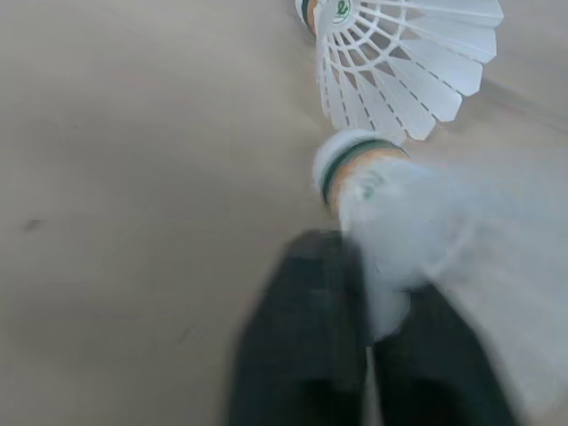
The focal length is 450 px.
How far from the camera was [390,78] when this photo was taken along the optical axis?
172 mm

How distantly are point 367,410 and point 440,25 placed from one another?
14.8 centimetres

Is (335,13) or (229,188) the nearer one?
(229,188)

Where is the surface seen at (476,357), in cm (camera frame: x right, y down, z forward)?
(2.8, 2.1, 6.3)

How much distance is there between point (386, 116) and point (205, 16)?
0.087 metres

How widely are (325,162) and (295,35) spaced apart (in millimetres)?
100

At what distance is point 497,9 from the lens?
15.2cm

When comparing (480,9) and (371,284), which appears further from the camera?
(480,9)

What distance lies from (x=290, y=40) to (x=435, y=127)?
72 millimetres

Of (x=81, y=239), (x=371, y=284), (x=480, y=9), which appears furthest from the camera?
(x=480, y=9)

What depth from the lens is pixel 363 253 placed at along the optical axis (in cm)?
7.9

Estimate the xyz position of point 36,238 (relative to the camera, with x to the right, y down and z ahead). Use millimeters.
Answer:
(-62, 6, 113)

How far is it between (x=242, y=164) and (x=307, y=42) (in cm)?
8.1

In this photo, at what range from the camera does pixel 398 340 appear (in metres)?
0.064

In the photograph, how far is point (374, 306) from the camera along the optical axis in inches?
2.72

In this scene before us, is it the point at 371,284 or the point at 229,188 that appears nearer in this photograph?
the point at 371,284

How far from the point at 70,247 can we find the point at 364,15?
14.2 centimetres

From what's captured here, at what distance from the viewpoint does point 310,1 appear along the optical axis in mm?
171

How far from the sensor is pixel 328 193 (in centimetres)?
11.2

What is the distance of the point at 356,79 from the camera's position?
0.563 feet

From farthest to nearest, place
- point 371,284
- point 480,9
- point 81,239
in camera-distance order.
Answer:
1. point 480,9
2. point 81,239
3. point 371,284

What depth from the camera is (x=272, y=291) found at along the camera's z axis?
69mm

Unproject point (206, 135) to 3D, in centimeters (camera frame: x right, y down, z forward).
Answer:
(-2.5, -2.5, 14.2)
